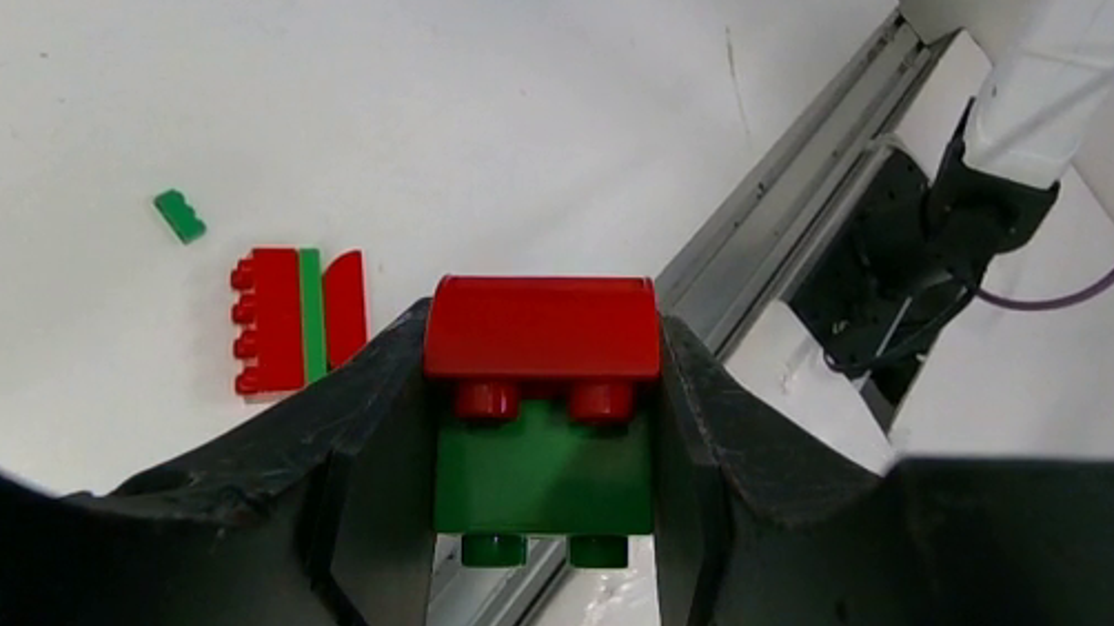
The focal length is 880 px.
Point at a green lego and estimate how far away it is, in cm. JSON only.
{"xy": [535, 476], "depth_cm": 12.3}
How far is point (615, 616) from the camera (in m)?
0.437
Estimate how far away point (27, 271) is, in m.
0.356
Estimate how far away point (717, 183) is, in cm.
58.1
